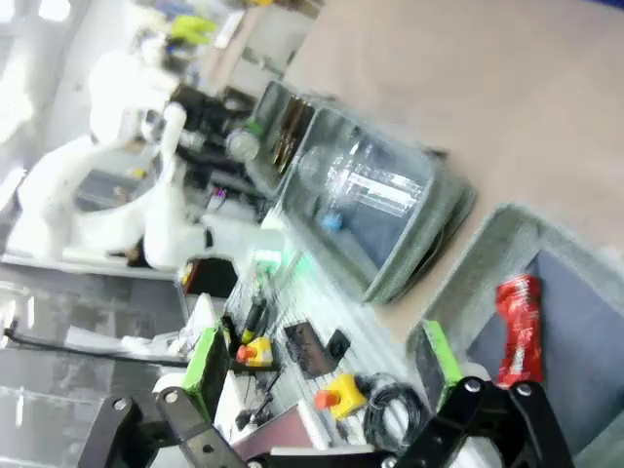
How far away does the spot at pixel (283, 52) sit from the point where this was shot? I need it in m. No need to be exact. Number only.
2.31
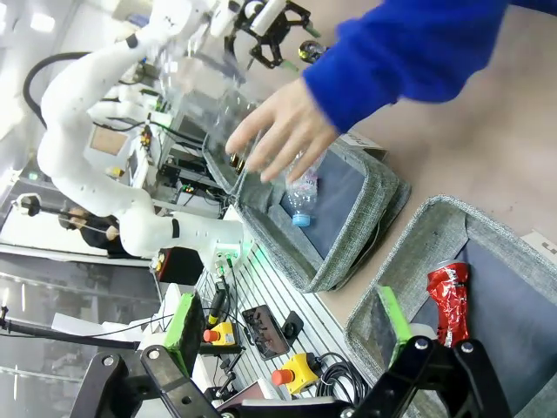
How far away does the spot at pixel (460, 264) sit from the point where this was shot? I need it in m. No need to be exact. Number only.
0.32
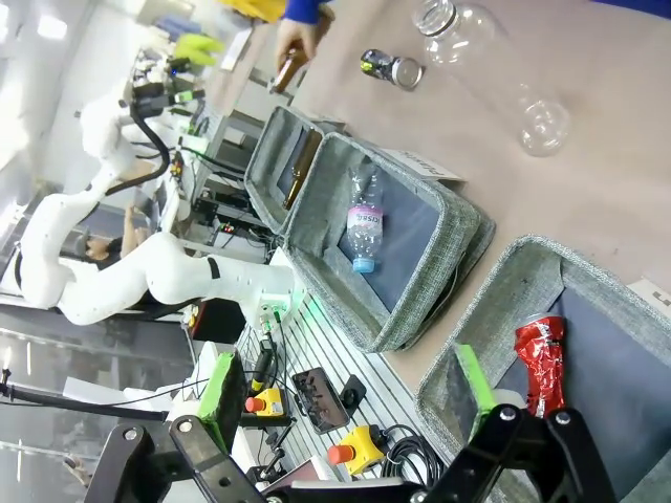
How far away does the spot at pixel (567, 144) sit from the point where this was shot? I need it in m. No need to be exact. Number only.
0.37
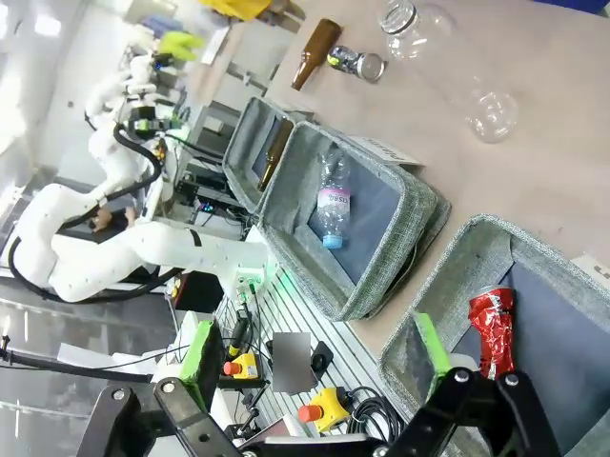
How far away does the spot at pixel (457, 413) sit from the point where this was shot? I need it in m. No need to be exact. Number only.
0.08
